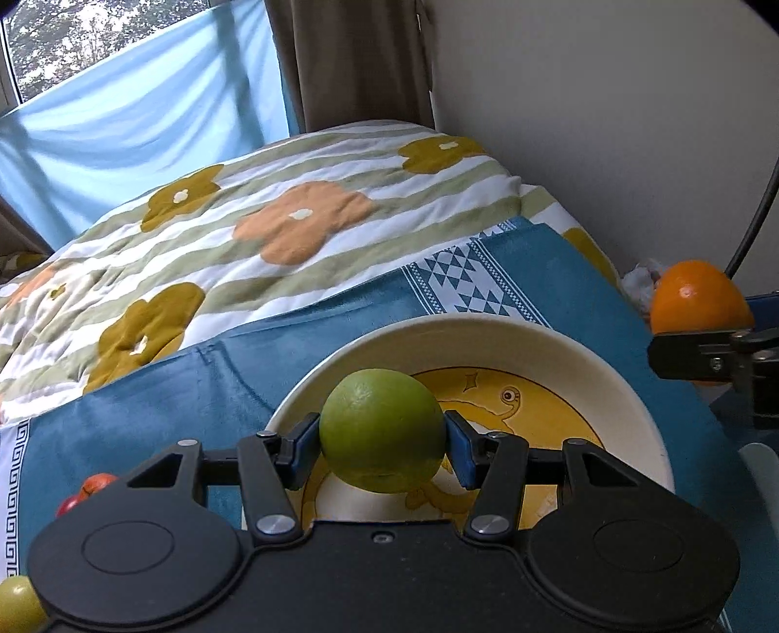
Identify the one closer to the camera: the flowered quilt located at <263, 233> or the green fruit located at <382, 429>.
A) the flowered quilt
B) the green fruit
B) the green fruit
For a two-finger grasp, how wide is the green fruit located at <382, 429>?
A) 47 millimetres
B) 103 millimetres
A) 47 millimetres
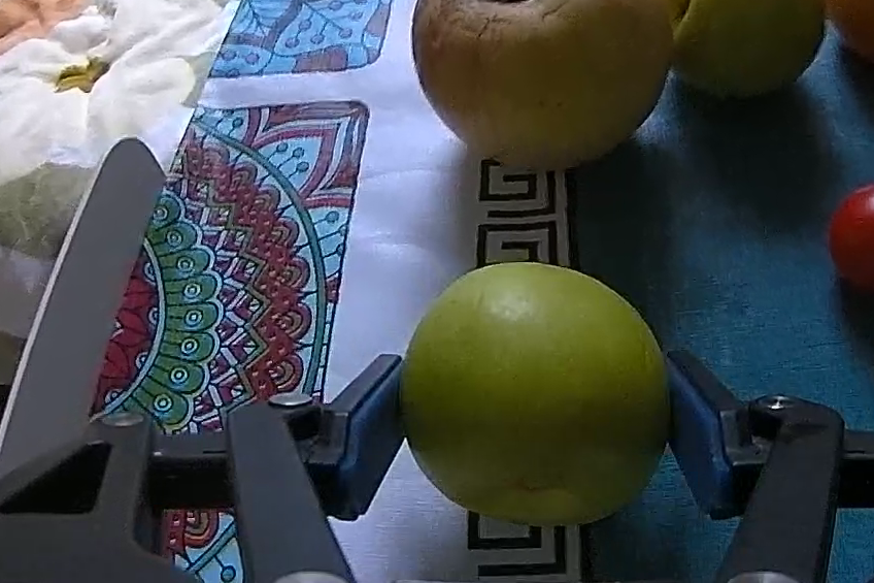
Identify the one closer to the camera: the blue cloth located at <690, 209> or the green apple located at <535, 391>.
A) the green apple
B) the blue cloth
A) the green apple
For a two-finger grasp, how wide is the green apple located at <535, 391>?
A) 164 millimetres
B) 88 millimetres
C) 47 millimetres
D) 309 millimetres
C) 47 millimetres
